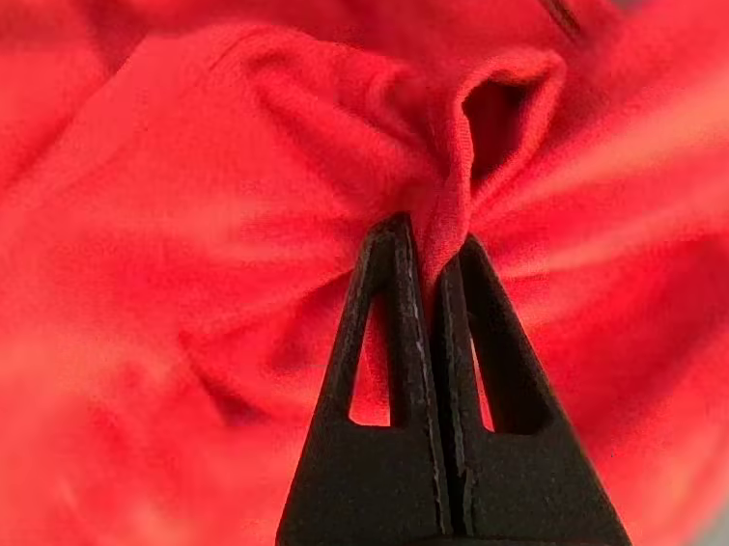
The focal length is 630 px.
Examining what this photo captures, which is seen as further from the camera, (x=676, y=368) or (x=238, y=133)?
(x=676, y=368)

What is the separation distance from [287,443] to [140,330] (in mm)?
41

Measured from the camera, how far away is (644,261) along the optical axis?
5.85 inches

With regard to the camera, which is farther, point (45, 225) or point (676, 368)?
point (676, 368)

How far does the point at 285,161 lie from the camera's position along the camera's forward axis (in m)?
0.13

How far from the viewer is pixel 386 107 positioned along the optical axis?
0.12 metres

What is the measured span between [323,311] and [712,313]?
0.10m

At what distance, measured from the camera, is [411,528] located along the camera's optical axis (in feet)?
0.24

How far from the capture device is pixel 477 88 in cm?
12.7

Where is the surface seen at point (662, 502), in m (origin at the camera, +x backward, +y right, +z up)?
(-0.162, 0.077, -0.059)

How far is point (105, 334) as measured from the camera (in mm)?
128

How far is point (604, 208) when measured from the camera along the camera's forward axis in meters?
0.14

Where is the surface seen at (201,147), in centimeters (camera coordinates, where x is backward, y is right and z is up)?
(-12.3, -3.2, 2.5)

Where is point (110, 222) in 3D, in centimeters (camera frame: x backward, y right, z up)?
(-12.3, -5.0, 1.0)

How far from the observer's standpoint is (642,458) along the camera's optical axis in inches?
6.21

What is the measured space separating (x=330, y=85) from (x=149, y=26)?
3.7 cm

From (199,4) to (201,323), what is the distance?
6.4 cm

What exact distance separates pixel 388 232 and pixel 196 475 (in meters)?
0.07

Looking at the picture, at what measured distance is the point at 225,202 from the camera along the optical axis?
12.4cm

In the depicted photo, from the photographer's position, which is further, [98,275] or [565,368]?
[565,368]

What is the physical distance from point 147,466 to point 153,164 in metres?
0.07
